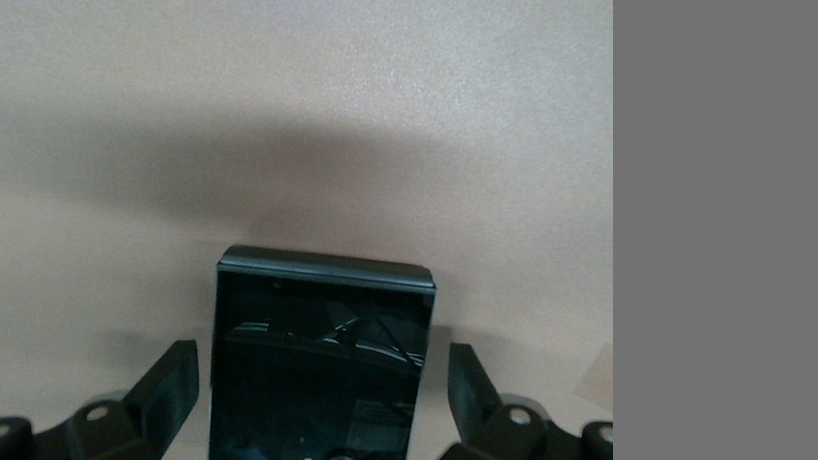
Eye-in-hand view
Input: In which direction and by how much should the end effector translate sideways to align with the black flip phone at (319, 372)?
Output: left by 0.1 cm
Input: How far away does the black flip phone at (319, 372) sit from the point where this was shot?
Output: 13.9 cm
